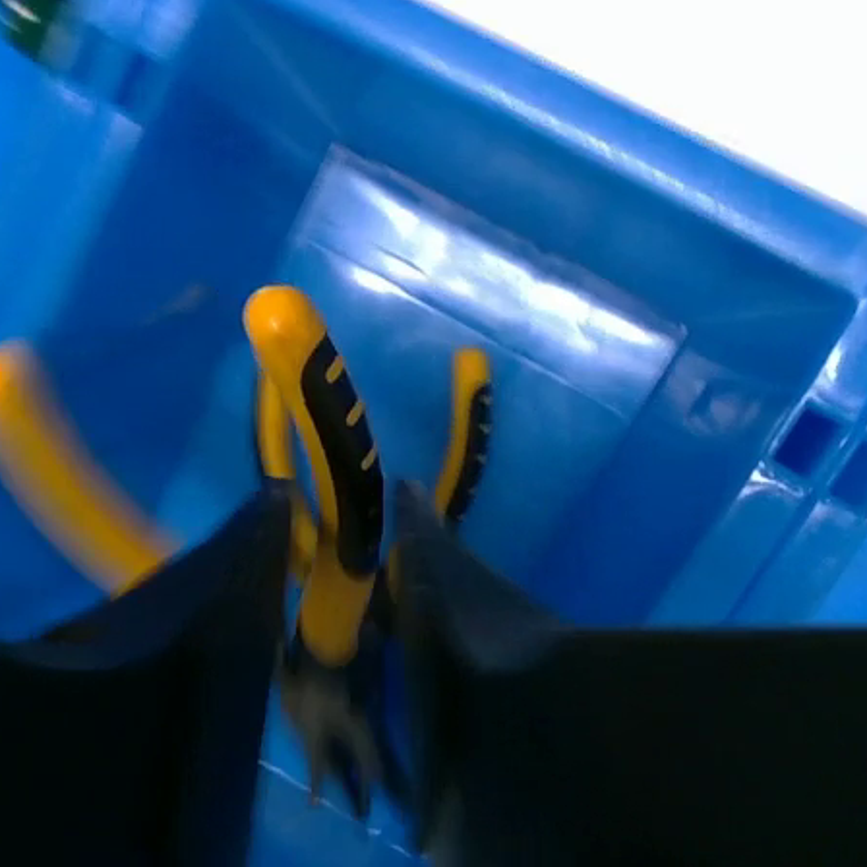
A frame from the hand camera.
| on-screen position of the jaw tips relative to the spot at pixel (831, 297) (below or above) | below |
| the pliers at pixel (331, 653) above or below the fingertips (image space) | below |
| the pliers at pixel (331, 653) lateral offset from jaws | 0.2 centimeters to the left |
